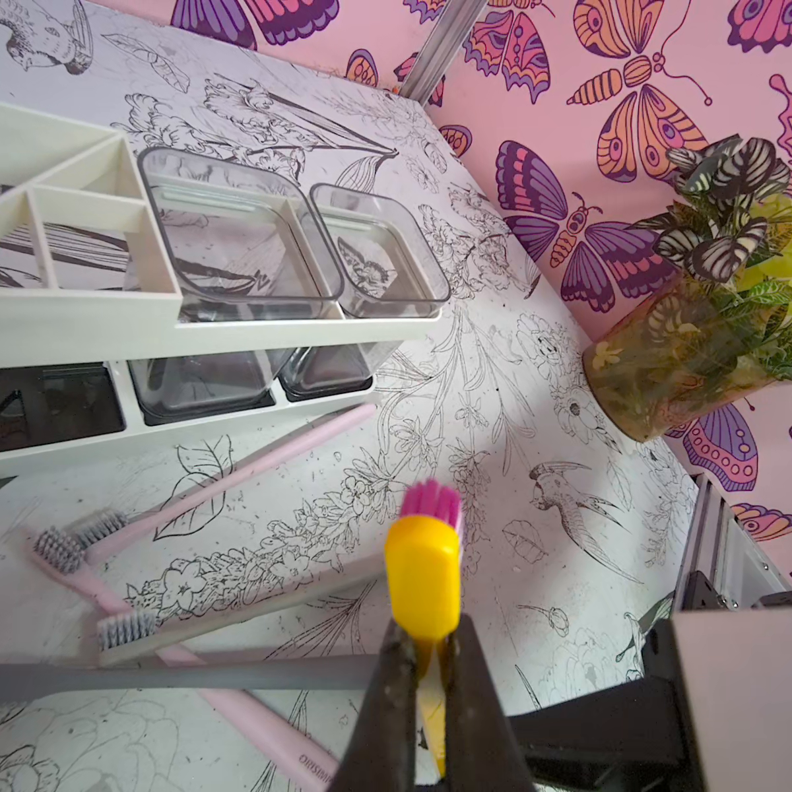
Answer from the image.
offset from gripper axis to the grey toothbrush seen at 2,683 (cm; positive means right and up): (-15.5, -7.3)
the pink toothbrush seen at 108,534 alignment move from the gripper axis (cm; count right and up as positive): (-14.3, -5.4)
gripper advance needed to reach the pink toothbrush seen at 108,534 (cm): 8.5
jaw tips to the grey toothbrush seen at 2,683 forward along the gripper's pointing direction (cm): 3.5
